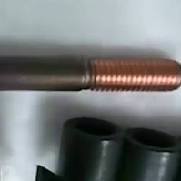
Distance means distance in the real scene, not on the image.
If I drew a straight line from pixel (172, 168) to pixel (30, 87), how long would it be? Round it. Tell me briefly.
Answer:
As the crow flies, pixel (172, 168) to pixel (30, 87) is 5 cm.
Along the viewing direction, how far away is the loose bolt at (46, 75)? Round it. Use a full sentence.
Answer:
The estimated depth of the loose bolt at (46, 75) from the camera is 12 cm.
More than 20 cm between the camera and pixel (110, 148)?
Answer:
no
Tell me the distance from the viewpoint to pixel (105, 28). Round it. Tell me briefly.
Answer:
The z-distance from the camera to pixel (105, 28) is 13 cm.
If I'm looking through this camera, how far away is pixel (30, 87)? Round it. Use a full sentence.
Answer:
From where the picture was taken, pixel (30, 87) is about 12 cm away.
